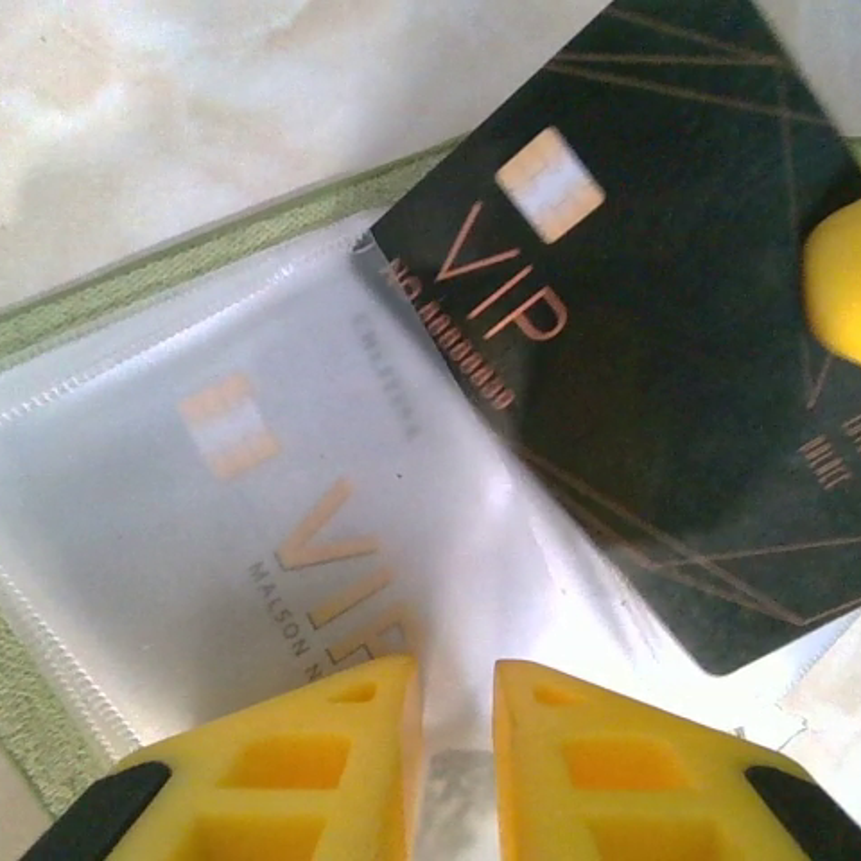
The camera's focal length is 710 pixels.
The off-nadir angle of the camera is 22 deg.
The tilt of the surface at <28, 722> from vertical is 88 deg.
